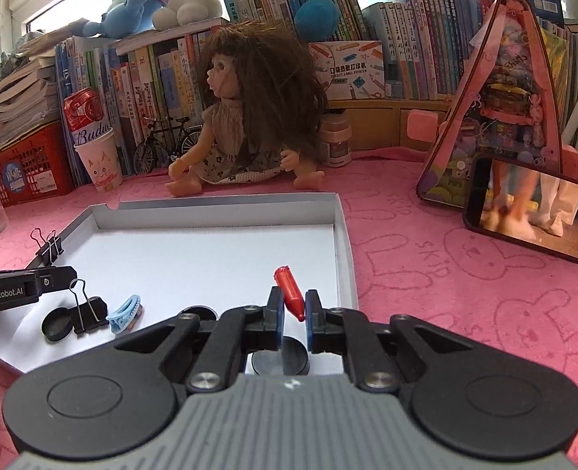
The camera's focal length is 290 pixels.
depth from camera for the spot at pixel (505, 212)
9.4 in
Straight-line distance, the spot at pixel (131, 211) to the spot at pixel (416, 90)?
18.1 in
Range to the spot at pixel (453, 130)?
10.3 in
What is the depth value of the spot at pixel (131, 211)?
12.2 in
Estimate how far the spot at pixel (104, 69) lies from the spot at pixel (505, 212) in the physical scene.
25.3 in
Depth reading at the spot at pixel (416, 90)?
16.5 in
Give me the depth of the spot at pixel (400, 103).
16.4 in
